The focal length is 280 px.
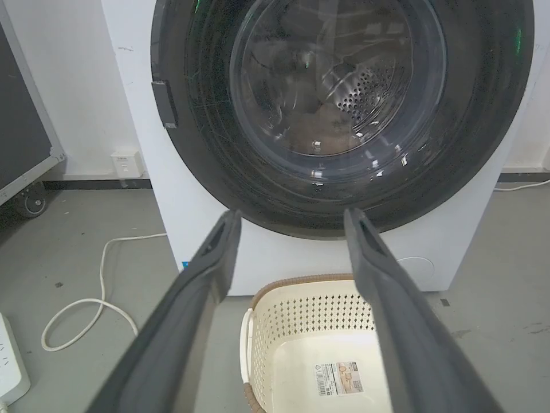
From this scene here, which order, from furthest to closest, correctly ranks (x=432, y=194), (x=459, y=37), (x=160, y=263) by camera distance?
(x=160, y=263), (x=432, y=194), (x=459, y=37)

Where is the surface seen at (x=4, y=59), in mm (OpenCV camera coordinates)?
(-825, -447, 850)

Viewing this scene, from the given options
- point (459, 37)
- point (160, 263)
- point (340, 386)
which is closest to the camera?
point (459, 37)

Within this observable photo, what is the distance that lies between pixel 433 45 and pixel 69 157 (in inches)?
50.72

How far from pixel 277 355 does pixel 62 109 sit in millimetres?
1104

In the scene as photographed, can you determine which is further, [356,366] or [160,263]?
[160,263]

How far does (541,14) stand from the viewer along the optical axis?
32.2cm

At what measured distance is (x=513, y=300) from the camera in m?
0.632

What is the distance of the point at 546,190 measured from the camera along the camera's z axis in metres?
0.998

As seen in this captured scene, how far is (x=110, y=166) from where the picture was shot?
1.150 meters

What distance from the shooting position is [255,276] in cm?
62.2

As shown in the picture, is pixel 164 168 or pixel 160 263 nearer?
pixel 164 168

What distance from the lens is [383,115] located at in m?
0.452

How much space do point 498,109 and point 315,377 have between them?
1.783 ft

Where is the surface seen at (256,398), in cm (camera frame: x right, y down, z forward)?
(-2.5, 27.2, 40.0)

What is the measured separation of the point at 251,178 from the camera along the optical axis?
459mm

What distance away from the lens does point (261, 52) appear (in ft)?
1.320

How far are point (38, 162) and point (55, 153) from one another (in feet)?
0.282

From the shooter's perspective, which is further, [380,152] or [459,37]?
[380,152]

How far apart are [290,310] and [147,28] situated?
0.523 meters

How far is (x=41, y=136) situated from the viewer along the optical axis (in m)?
1.015

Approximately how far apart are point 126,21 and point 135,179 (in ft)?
2.929

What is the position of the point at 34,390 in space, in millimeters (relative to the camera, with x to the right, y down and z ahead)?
(-466, 356, 551)
